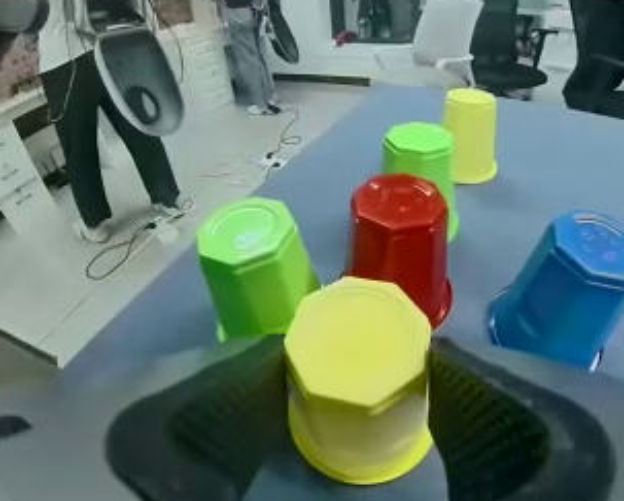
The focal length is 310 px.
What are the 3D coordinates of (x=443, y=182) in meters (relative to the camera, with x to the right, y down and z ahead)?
(0.089, -0.045, 0.195)

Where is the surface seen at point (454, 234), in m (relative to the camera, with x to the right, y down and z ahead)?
(0.111, -0.011, 0.229)

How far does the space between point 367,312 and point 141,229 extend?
1734mm

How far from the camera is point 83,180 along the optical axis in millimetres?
1330

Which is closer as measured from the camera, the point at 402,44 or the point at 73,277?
the point at 73,277

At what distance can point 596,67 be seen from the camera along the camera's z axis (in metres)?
0.903

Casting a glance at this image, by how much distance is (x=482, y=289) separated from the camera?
192 mm

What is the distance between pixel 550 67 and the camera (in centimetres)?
158.3

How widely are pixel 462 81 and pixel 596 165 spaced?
1622 mm

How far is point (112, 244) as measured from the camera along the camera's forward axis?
1524 mm

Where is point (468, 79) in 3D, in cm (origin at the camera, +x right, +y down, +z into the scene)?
(90.9, -98.8, 148.8)

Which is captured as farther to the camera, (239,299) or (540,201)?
(540,201)

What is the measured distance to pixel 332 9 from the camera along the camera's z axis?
2.734 m

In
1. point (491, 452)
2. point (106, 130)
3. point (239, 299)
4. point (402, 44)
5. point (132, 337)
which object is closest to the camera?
point (491, 452)

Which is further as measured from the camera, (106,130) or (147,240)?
(106,130)

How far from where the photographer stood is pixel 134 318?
0.217 metres

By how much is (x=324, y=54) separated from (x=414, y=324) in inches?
137.00

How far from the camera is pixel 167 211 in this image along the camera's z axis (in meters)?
1.646

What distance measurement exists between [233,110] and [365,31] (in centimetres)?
165.5

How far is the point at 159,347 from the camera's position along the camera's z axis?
0.653 feet

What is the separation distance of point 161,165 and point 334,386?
1.664m

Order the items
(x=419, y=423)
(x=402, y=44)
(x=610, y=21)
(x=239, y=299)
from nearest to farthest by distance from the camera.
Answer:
(x=419, y=423)
(x=239, y=299)
(x=610, y=21)
(x=402, y=44)

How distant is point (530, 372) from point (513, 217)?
20.7 centimetres
